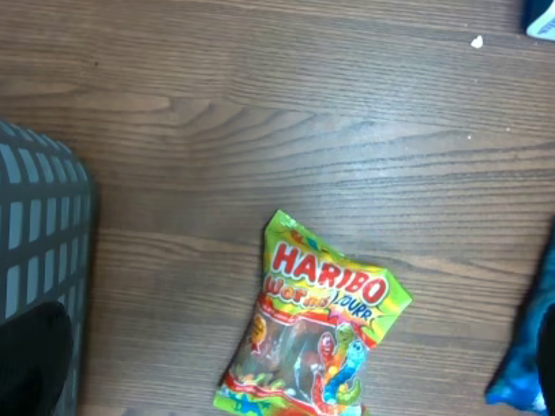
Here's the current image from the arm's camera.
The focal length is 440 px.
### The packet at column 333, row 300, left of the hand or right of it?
Right.

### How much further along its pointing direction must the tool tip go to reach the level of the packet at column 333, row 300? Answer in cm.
21.8 cm.

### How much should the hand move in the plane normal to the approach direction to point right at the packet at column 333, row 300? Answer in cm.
2.9 cm right and 19.0 cm down.

